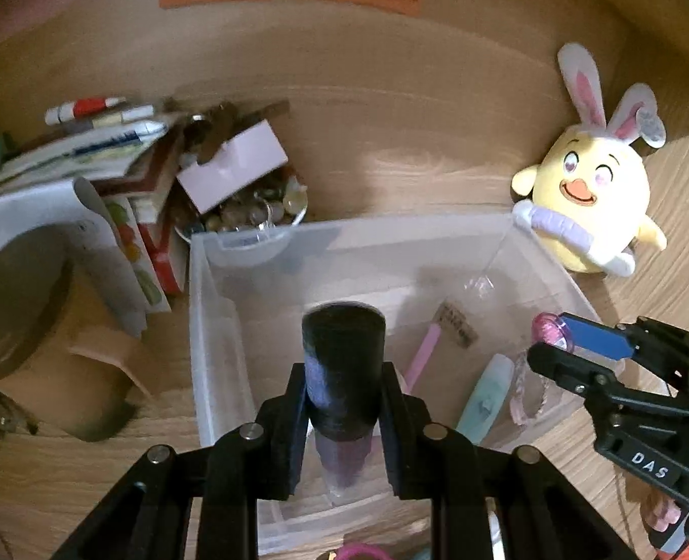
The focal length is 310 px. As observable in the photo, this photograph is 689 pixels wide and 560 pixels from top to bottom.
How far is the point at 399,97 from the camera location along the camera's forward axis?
0.253 m

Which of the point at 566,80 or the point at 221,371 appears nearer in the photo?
the point at 221,371

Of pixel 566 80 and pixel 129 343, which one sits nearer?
pixel 129 343

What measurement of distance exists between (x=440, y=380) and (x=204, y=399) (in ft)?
0.539

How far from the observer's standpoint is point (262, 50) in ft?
0.625

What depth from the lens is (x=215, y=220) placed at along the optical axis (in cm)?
20.2

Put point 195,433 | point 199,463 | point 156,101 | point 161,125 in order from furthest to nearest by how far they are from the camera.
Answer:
point 156,101, point 195,433, point 161,125, point 199,463

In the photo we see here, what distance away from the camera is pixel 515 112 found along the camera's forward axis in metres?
0.284

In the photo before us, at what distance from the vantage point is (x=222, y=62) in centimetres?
18.7

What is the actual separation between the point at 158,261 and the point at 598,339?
293 millimetres

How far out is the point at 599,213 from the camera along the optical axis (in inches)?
9.51

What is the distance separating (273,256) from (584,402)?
0.197 metres

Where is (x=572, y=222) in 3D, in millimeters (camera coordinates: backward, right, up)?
(-256, 235, 63)

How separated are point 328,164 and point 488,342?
0.719 ft

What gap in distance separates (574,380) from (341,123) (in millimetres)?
267

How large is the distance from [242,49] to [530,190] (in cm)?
36.2

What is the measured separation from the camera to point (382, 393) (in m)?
0.099

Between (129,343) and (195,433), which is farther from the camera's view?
(195,433)

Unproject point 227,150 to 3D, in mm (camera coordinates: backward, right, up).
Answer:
(-182, -77, 86)

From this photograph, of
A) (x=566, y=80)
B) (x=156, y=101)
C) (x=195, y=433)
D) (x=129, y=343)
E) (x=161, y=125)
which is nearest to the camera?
(x=129, y=343)

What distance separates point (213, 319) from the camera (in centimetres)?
16.3

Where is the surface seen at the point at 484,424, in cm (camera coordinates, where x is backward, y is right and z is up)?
(-17.4, 9.2, -9.4)

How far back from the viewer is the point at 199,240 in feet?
0.537
